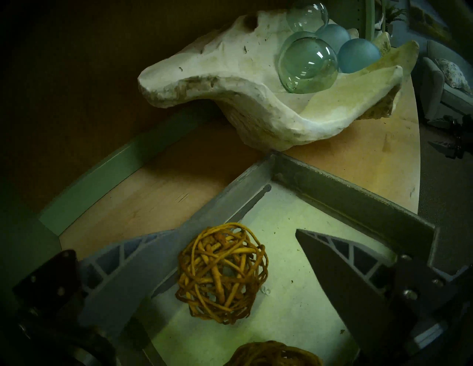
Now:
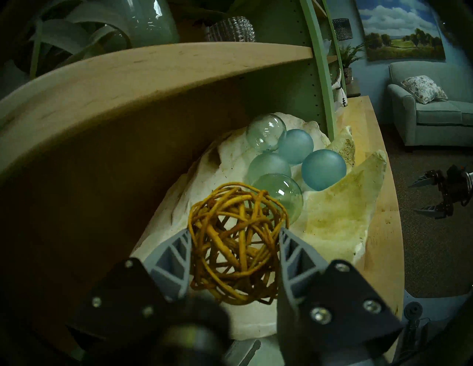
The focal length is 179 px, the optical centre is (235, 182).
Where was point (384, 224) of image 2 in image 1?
[404, 127]
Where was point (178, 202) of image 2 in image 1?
[210, 42]
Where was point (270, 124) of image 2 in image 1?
[315, 6]
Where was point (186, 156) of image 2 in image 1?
[218, 21]
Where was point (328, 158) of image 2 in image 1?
[367, 45]
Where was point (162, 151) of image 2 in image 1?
[197, 6]
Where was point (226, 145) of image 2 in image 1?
[265, 14]
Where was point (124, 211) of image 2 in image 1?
[147, 51]
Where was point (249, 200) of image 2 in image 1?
moved
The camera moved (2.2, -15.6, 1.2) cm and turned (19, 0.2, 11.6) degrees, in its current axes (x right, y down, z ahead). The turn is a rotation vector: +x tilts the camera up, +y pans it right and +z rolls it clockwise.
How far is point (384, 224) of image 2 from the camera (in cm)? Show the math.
In image 1: (404, 127)
Lens distortion: too large to triangulate
Estimated depth ≈ 32.4 cm
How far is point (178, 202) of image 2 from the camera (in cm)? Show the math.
In image 1: (210, 42)
Lens distortion: too large to triangulate
Estimated depth ≈ 32.0 cm
